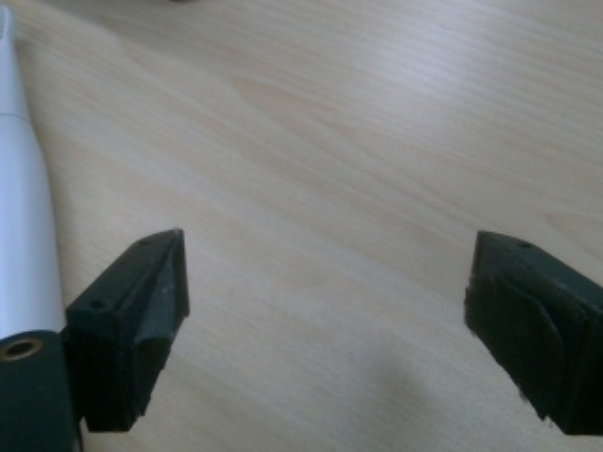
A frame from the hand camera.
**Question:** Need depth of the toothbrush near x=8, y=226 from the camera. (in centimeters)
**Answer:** 13.4 centimeters.

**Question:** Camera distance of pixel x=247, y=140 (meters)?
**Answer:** 0.179 meters.

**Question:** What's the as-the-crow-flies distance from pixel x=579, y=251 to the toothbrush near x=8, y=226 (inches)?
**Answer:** 8.3 inches.

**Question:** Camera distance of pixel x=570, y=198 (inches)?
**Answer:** 7.0 inches.

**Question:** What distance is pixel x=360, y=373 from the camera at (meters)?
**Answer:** 0.135 meters.

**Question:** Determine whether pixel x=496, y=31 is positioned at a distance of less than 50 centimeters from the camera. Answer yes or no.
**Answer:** Yes.

